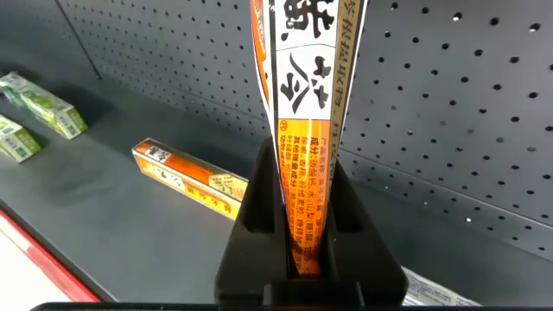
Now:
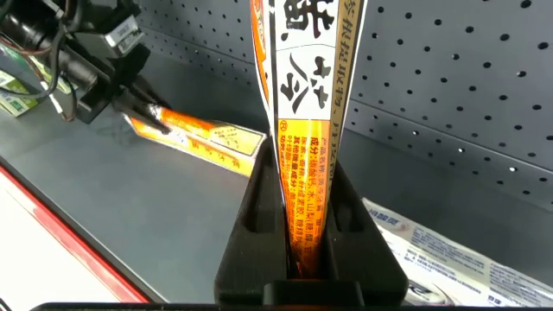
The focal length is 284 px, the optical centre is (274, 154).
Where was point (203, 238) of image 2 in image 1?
[198, 278]
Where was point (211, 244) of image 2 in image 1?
[205, 284]
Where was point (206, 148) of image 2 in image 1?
[201, 193]
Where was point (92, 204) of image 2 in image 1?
[91, 247]
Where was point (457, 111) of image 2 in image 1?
[424, 158]
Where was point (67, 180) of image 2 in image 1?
[67, 224]
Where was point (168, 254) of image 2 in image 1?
[164, 295]
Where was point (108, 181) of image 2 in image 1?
[107, 224]
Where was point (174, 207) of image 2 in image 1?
[171, 249]
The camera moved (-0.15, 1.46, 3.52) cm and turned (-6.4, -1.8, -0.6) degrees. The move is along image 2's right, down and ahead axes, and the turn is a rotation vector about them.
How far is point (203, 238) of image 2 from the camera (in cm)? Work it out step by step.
Match in image 1: (198, 278)
Lens distortion: small
With the camera's turn undone = (198, 278) rotated by (6.4, 1.8, 0.6) degrees = (209, 240)
Shift in x = 209 - 203 = 6 px, too small to triangulate
Depth by eye ~ 32.0 cm
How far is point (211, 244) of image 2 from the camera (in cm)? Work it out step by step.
Match in image 1: (205, 284)
Lens distortion: small
With the camera's turn undone = (205, 284) rotated by (6.4, 1.8, 0.6) degrees = (216, 246)
Shift in x = 216 - 211 = 5 px, too small to triangulate
Depth by eye ~ 31.5 cm
